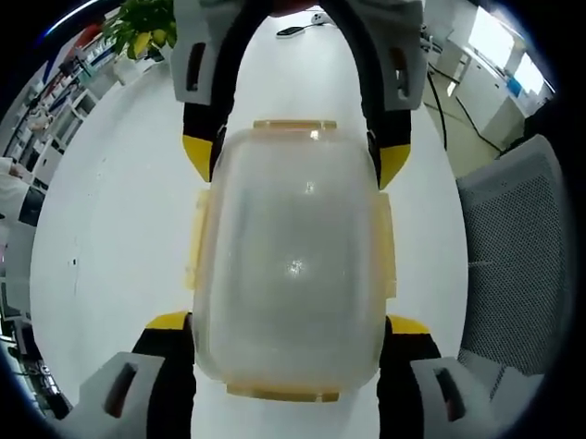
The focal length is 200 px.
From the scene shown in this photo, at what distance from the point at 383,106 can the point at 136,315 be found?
0.286 m

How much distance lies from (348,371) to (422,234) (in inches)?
6.20

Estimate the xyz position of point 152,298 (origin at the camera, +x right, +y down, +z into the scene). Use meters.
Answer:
(-0.151, 0.084, 0.157)

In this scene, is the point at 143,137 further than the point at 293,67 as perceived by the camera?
No

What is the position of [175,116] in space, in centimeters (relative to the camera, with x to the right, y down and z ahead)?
(-19.6, -17.5, 25.2)

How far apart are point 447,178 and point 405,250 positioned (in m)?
0.130

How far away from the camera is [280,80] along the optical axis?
10.48 inches

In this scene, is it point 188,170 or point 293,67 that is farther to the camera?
point 293,67

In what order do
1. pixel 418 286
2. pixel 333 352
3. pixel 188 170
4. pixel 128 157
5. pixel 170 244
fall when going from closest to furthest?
pixel 333 352
pixel 418 286
pixel 170 244
pixel 188 170
pixel 128 157

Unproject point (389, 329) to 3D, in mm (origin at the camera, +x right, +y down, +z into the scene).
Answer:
(50, 56, 80)

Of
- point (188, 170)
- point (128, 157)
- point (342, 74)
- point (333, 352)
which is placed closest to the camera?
point (333, 352)

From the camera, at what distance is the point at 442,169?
0.657 feet

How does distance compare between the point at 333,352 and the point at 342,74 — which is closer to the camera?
the point at 333,352

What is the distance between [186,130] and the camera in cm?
8.8

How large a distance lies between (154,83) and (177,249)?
508 millimetres

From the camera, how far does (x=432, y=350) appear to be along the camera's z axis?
53 millimetres

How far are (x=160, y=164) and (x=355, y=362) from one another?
0.974 ft

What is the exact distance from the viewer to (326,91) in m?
0.251

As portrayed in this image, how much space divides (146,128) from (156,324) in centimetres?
35.0

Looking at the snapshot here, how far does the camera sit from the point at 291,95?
24.8cm

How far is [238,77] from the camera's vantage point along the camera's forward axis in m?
0.281

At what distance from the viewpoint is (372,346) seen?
0.080 m

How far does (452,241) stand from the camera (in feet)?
0.551
